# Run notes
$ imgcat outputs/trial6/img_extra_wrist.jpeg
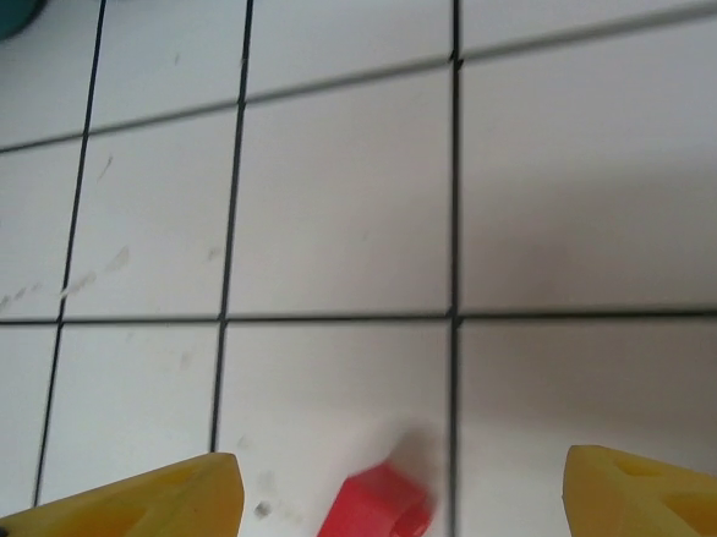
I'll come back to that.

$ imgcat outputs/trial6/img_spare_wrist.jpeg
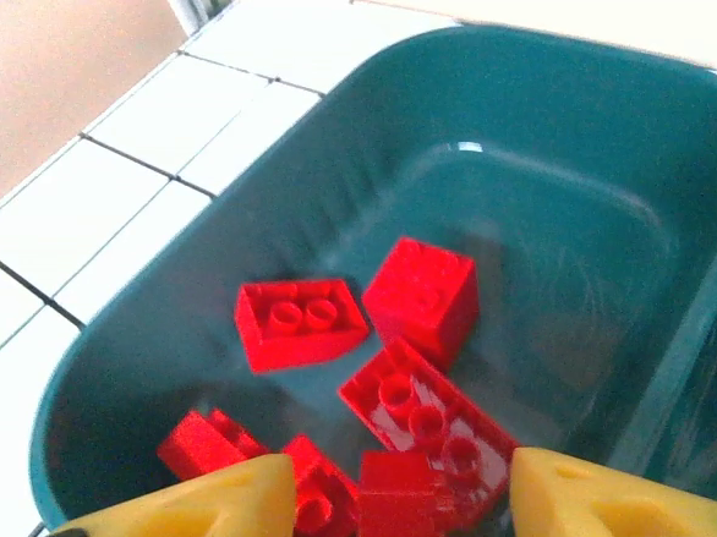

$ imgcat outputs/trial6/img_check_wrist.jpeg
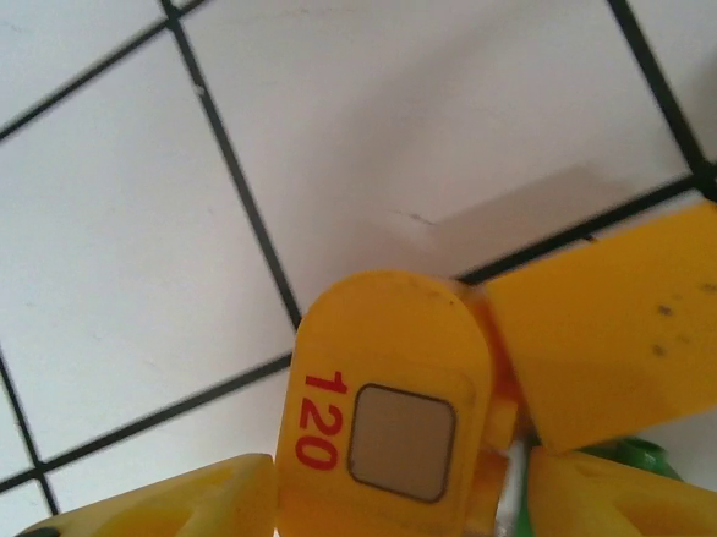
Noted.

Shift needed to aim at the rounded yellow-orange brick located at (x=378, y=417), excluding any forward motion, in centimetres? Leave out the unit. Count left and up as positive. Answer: 0.4, 1.4
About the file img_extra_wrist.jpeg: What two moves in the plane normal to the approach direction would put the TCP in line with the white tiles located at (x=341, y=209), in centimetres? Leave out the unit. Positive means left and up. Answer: 2.2, 1.8
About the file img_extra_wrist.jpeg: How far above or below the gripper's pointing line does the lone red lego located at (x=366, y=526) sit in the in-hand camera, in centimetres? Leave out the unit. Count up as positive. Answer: -4.9
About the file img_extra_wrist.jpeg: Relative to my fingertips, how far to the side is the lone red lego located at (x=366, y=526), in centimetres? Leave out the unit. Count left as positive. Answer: 0.9
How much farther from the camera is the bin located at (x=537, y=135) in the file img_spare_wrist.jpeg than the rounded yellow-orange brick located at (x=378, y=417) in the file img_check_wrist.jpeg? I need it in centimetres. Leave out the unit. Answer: 14.0
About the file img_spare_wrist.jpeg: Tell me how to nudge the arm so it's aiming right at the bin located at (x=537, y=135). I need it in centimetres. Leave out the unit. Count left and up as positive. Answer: -6.7, 4.0
